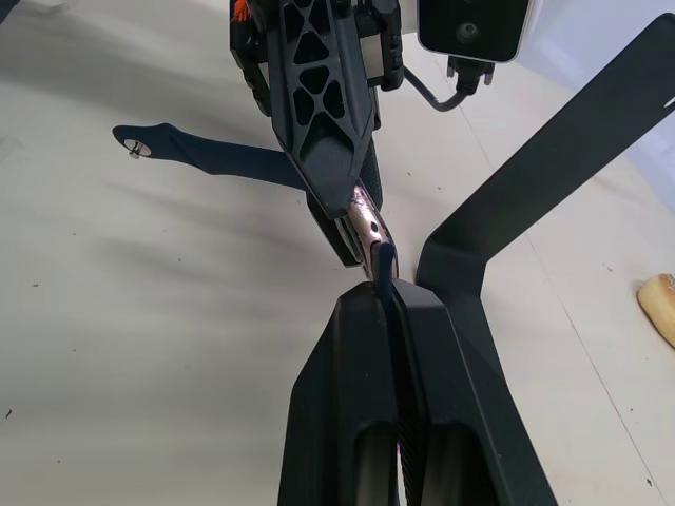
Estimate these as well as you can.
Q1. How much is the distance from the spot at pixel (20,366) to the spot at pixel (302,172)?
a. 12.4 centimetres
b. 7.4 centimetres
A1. a.

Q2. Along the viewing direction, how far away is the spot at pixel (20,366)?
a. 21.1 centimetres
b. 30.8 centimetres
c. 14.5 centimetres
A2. c.

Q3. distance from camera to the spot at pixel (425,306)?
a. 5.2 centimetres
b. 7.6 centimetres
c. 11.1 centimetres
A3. b.

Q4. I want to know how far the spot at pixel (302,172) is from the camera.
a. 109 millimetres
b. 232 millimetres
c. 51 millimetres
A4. a.

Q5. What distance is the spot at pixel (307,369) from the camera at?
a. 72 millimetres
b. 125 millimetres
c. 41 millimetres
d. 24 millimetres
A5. a.

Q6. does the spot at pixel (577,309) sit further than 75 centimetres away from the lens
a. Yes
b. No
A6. b.

